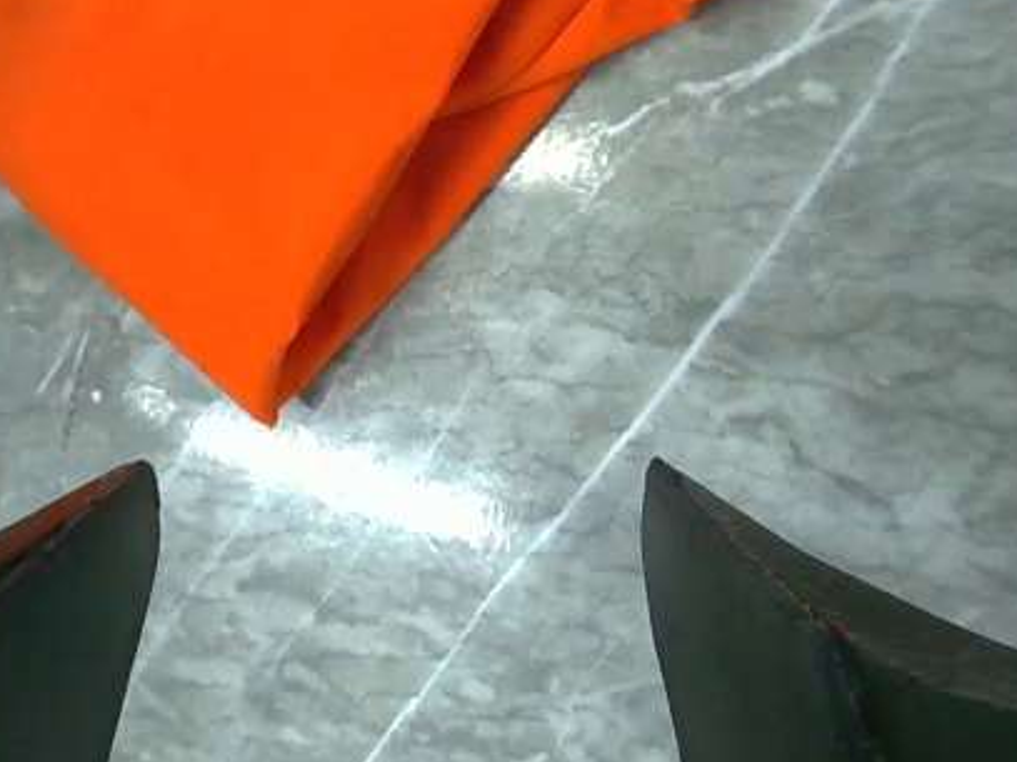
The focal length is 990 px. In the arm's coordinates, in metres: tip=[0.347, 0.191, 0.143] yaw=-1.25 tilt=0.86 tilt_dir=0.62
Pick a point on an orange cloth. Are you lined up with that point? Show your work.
Orange cloth: at (246, 21)
Where the gripper would land if lowered straight down: (567, 408)
Offset right in the picture ≈ -0.079 m
Offset up in the picture ≈ 0.102 m
Picture right, in the arm's axes = (cos(yaw), sin(yaw)) = (cos(-1.25), sin(-1.25)) = (0.315, -0.949)
Picture up, in the arm's axes = (-sin(yaw), cos(yaw)) = (0.949, 0.315)
Move = offset right × picture right + offset up × picture up = -0.079 × (0.315, -0.949) + 0.102 × (0.949, 0.315) = (0.072, 0.107) m
Target = tip + move = (0.347, 0.191) + (0.072, 0.107) = (0.419, 0.298) m
Length of the move = √(0.072² + 0.107²) = 0.129 m
Lined up (within 0.02 m)? 0.129 ≥ 0.02, so no
